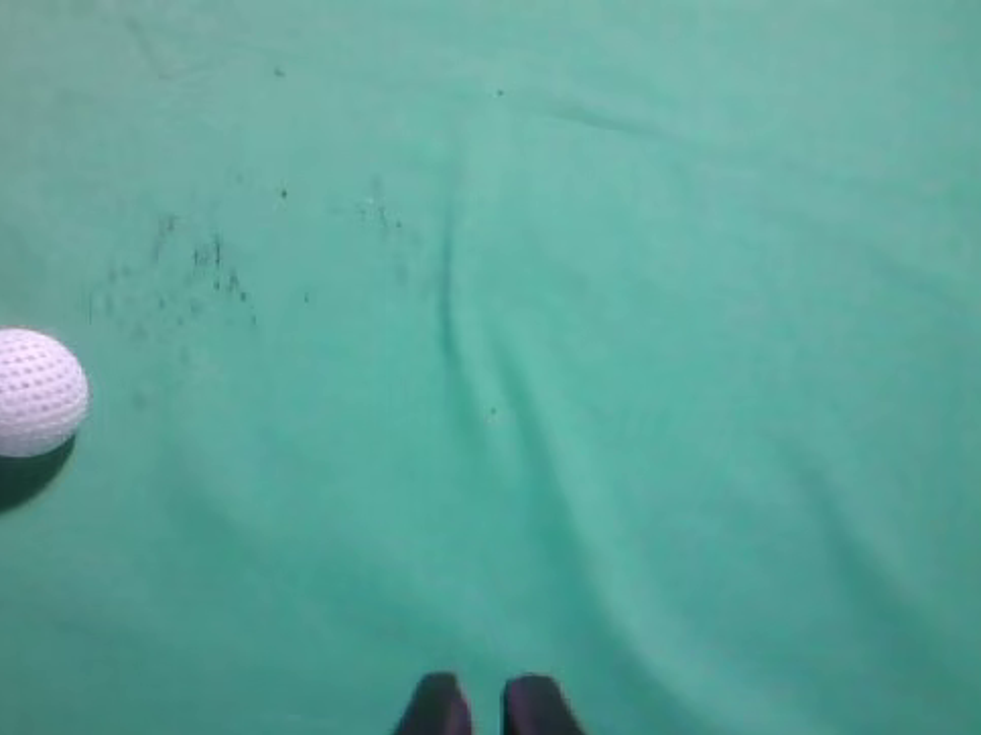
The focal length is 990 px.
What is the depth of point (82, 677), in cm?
31.0
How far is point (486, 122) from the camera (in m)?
0.38
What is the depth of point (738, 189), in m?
0.38
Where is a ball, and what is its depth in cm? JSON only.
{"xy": [19, 392], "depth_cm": 29.6}
